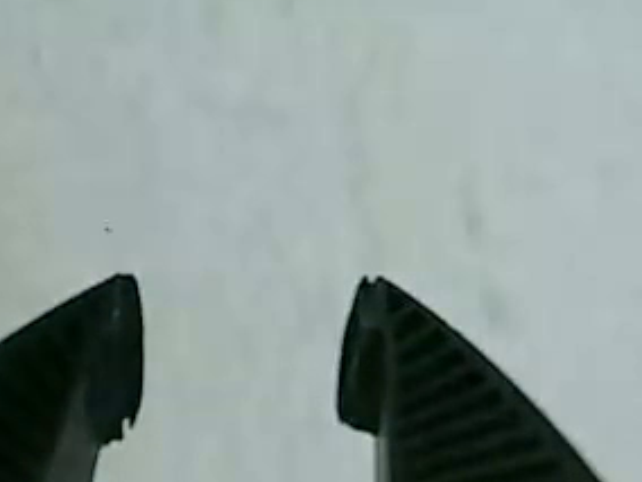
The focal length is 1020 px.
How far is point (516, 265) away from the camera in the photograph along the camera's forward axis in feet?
0.876

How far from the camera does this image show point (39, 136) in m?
0.251

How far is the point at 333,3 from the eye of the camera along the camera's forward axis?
275mm

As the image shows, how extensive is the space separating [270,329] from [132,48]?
81mm

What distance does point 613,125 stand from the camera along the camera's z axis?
28.1 cm

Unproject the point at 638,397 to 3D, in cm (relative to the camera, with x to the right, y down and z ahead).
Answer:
(7.8, 3.8, 26.4)

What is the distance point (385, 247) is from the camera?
0.262 metres

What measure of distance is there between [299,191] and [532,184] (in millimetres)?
62

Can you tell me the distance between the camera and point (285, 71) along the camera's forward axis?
0.878 feet

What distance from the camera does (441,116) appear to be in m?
0.273

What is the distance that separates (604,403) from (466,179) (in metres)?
0.064

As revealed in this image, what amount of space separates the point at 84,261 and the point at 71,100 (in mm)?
42

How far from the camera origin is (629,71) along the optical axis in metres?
0.286

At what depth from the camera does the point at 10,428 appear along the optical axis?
102mm

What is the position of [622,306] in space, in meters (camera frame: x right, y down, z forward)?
(0.076, 0.016, 0.270)

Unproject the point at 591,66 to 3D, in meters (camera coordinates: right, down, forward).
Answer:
(0.073, -0.048, 0.284)
